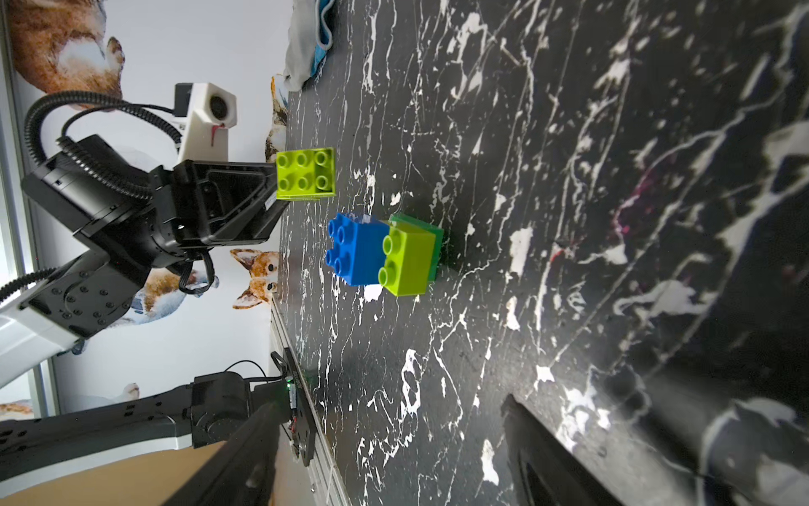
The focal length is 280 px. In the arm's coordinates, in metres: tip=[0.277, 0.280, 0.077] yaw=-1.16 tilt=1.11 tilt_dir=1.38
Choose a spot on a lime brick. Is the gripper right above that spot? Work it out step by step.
Lime brick: at (304, 167)
Spot straight below the gripper: (518, 382)
Error right in the image ≈ -0.123 m
Error up in the image ≈ 0.118 m
Image right, in the arm's axes = (cos(yaw), sin(yaw)) = (cos(-1.16), sin(-1.16)) = (0.399, -0.917)
Image up, in the arm's axes = (-sin(yaw), cos(yaw)) = (0.917, 0.399)
Move = error right · image right + error up · image up = -0.123 · (0.399, -0.917) + 0.118 · (0.917, 0.399) = (0.059, 0.160) m
New position = tip + move = (0.277, 0.280) + (0.059, 0.160) = (0.336, 0.440) m
Length of the move = √(0.059² + 0.160²) = 0.171 m
Lined up (within 0.02 m)? 0.171 ≥ 0.02, so no
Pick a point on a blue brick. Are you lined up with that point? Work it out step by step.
Blue brick: at (355, 257)
Spot straight below the gripper: (518, 382)
Error right in the image ≈ -0.049 m
Error up in the image ≈ 0.054 m
Image right, in the arm's axes = (cos(yaw), sin(yaw)) = (cos(-1.16), sin(-1.16)) = (0.399, -0.917)
Image up, in the arm's axes = (-sin(yaw), cos(yaw)) = (0.917, 0.399)
Move = error right · image right + error up · image up = -0.049 · (0.399, -0.917) + 0.054 · (0.917, 0.399) = (0.030, 0.066) m
New position = tip + move = (0.277, 0.280) + (0.030, 0.066) = (0.307, 0.346) m
Length of the move = √(0.030² + 0.066²) = 0.072 m
Lined up (within 0.02 m)? 0.072 ≥ 0.02, so no
